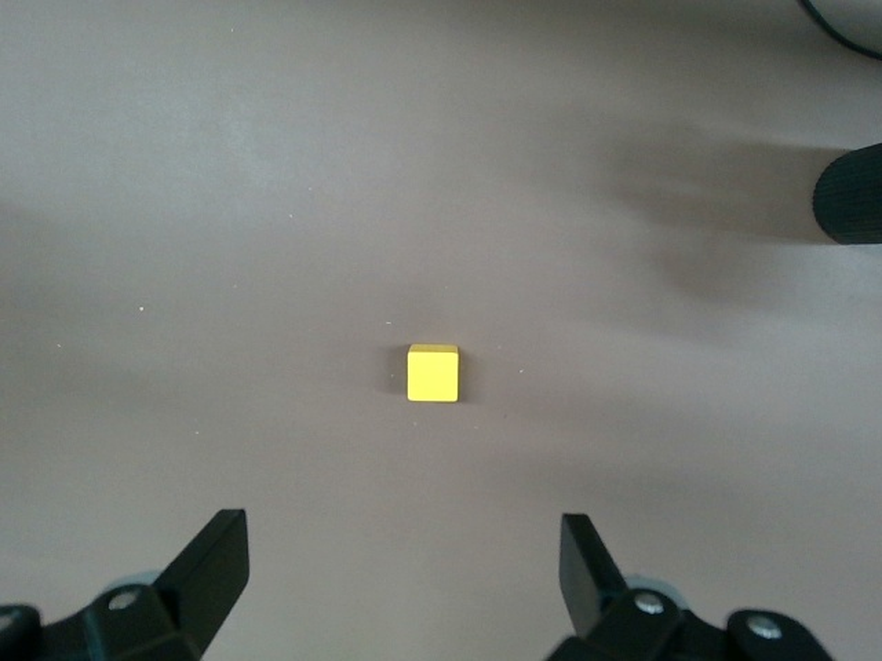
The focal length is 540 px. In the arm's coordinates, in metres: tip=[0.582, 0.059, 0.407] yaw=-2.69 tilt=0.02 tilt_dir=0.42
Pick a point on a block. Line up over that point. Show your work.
Block: pixel (433, 364)
Where the gripper would land: (436, 350)
Gap right in the image ≈ -0.004 m
Gap up in the image ≈ -0.013 m
Image right, in the arm's axes = (cos(yaw), sin(yaw)) = (cos(-2.69), sin(-2.69)) = (-0.900, -0.436)
Image up, in the arm's axes = (-sin(yaw), cos(yaw)) = (0.436, -0.900)
Move = gap right × image right + gap up × image up = -0.004 × (-0.900, -0.436) + (-0.013) × (0.436, -0.900) = (-0.002, 0.013) m
New position = tip + move = (0.582, 0.059) + (-0.002, 0.013) = (0.580, 0.072) m
Distance to move = √((-0.002)² + 0.013²) = 0.013 m
Lined up already (within 0.02 m)? 0.013 < 0.02, so yes
